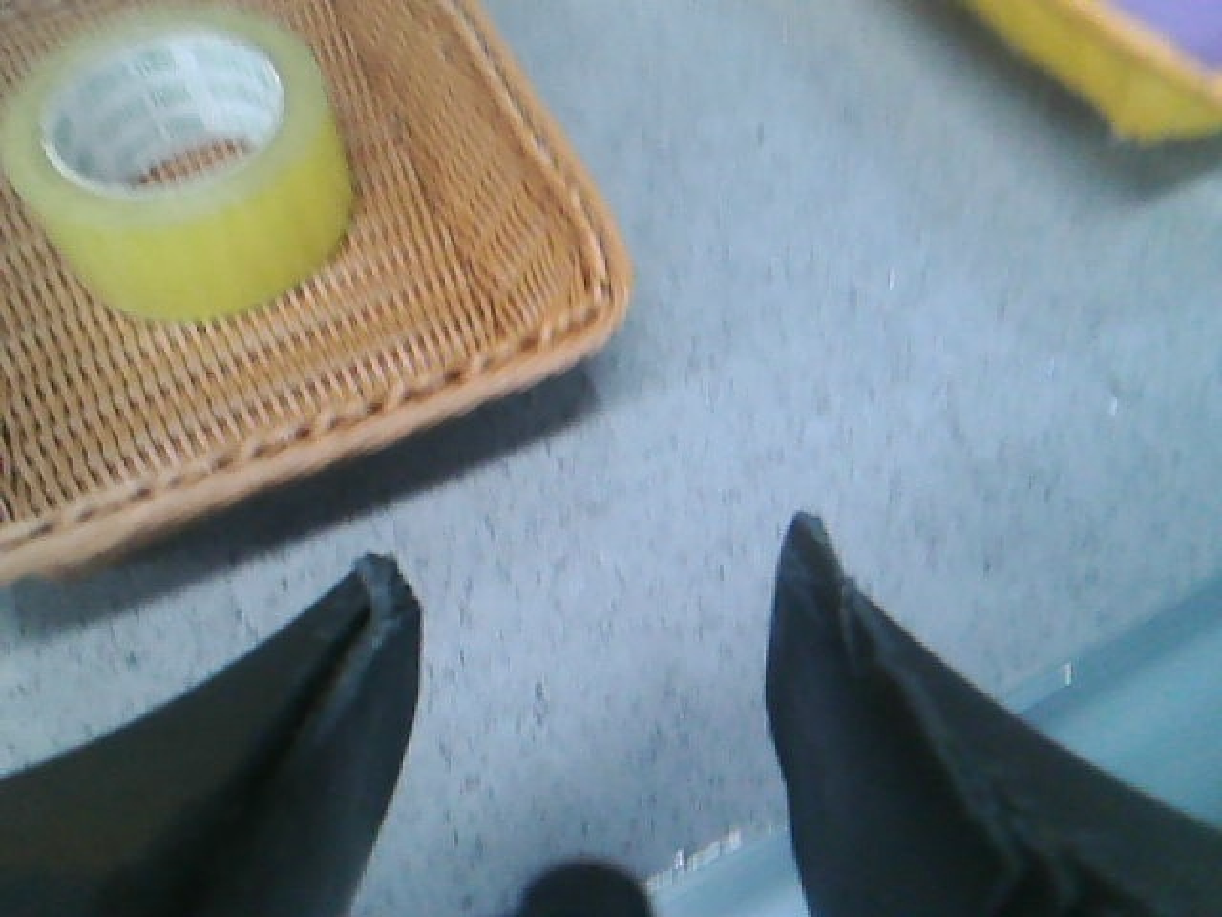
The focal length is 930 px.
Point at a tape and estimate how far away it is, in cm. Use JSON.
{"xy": [172, 85], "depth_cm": 36.5}
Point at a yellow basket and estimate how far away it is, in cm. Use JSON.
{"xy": [1156, 96], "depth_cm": 34.8}
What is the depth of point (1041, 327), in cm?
36.5
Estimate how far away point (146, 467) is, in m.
0.318
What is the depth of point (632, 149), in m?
0.418
